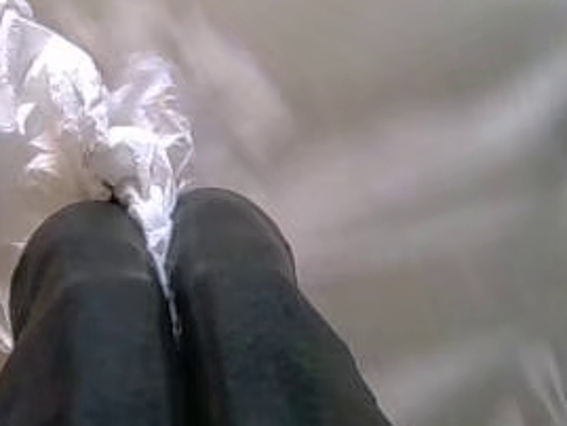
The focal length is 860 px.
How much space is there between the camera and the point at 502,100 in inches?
6.62

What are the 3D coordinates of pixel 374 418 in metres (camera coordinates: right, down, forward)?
(0.007, 0.016, 0.067)

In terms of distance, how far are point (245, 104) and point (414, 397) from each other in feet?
0.194

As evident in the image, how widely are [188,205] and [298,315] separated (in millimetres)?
36

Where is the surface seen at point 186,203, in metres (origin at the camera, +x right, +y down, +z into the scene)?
(-0.012, -0.001, 0.105)

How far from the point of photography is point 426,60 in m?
0.164

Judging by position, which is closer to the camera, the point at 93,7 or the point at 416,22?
the point at 93,7

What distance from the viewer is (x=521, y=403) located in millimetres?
164

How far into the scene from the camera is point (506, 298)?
0.164 meters

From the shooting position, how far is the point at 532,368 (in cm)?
16.5

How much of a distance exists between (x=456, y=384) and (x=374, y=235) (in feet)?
0.100

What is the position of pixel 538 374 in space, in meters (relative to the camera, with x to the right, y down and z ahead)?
(0.046, 0.029, 0.165)

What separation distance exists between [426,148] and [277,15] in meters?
0.036

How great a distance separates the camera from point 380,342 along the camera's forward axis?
153mm

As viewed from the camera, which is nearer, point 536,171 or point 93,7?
point 93,7

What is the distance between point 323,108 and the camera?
155mm

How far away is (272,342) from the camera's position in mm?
66

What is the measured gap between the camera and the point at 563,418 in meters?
0.166

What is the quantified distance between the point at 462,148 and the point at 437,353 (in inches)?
1.48
